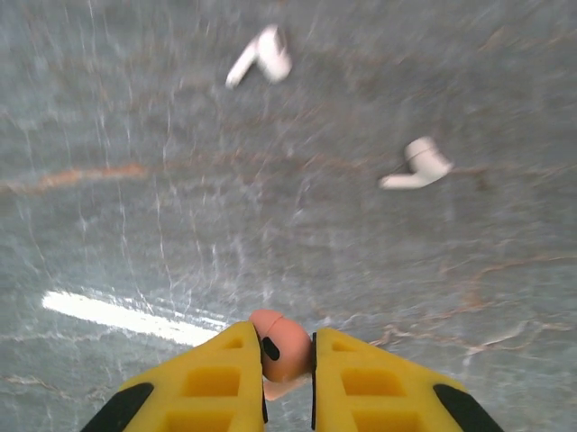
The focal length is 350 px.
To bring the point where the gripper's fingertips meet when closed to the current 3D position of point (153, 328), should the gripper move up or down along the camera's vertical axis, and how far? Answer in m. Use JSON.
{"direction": "down", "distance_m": 0.026}

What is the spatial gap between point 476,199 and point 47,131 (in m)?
0.223

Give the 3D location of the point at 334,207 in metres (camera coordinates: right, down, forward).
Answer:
(0.022, -0.003, 0.183)

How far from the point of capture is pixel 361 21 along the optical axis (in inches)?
6.90

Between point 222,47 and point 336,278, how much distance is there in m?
0.132

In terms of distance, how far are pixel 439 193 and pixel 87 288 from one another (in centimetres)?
19.1

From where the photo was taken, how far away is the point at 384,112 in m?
0.179

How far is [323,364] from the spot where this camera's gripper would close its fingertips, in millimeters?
24

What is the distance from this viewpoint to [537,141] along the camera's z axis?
183 millimetres

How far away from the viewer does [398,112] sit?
0.180 metres

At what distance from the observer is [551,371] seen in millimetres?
194

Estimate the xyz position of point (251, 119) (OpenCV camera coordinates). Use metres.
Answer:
(-0.021, -0.047, 0.178)

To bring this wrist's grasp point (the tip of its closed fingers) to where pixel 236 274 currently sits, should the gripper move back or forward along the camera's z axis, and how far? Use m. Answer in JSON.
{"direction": "forward", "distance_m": 0.091}

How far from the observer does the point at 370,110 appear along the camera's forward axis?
0.179m

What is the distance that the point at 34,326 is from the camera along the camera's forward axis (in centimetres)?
18.4

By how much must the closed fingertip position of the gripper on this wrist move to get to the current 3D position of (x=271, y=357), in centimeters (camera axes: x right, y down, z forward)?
(-0.5, -0.1, -0.9)

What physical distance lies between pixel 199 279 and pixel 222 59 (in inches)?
4.43

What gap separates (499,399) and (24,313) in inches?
10.29

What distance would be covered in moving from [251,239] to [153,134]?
0.238ft

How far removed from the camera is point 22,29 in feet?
0.562

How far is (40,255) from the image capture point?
181 millimetres

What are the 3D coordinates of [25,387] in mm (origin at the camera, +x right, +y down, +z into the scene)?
(-142, 93, 186)
